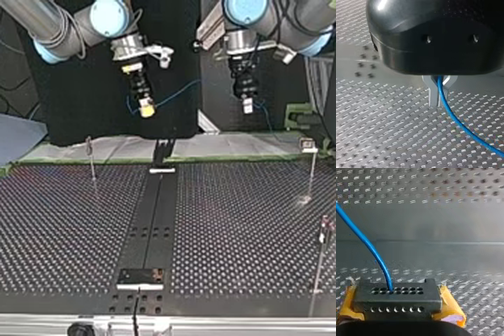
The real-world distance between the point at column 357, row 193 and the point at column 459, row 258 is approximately 21 cm.
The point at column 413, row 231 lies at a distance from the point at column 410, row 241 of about 2 cm.
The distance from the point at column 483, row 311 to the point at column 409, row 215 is 22 cm.
